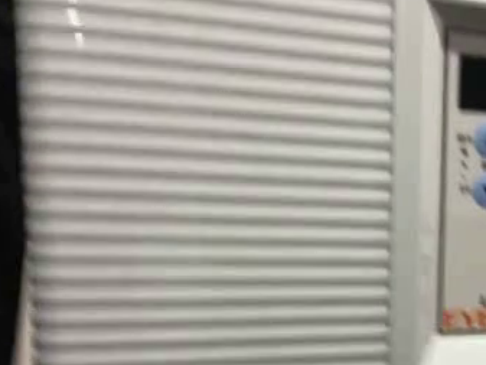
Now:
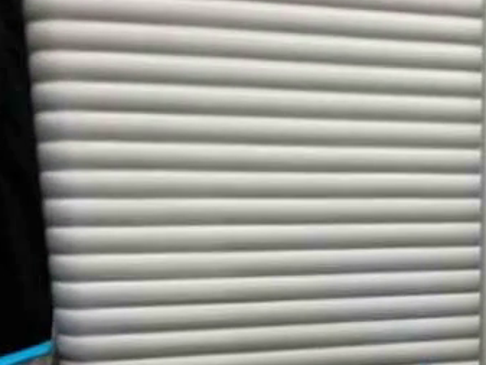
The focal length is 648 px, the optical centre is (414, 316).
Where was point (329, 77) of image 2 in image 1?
[270, 172]
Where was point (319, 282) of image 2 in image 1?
[257, 330]
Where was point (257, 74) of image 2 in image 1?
[212, 169]
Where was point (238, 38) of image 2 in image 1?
[199, 142]
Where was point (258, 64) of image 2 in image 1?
[214, 161]
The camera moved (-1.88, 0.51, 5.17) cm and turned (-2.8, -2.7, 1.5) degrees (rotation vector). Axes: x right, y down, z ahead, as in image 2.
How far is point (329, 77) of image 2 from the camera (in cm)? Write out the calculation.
Match in image 1: (270, 172)
Lens distortion: small
Corrected for the turn = (270, 172) rotated by (2.8, 2.7, -1.5) degrees = (296, 143)
Disparity in y = 143 - 77 = 66 px
Pixels from centre = 143 - 316 = -173 px
Depth = (focal length * move down - pixels from centre * move ahead) / disparity = (648 * 0.51 - (-173) * 5.17) / 66 = (330.48 - (-894.41)) / 66 = 1224.89 / 66 = 18.6 cm
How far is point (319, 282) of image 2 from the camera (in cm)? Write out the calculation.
Match in image 1: (257, 330)
Lens distortion: small
Corrected for the turn = (257, 330) rotated by (2.8, 2.7, -1.5) degrees = (289, 302)
Disparity in x = 289 - 319 = -30 px
Pixels from centre = 289 - 414 = -125 px
Depth = (focal length * move right - pixels from centre * move ahead) / disparity = (648 * (-1.88) - (-125) * 5.17) / (-30) = (-1218.24 - (-646.25)) / (-30) = -571.99 / (-30) = 19.1 cm
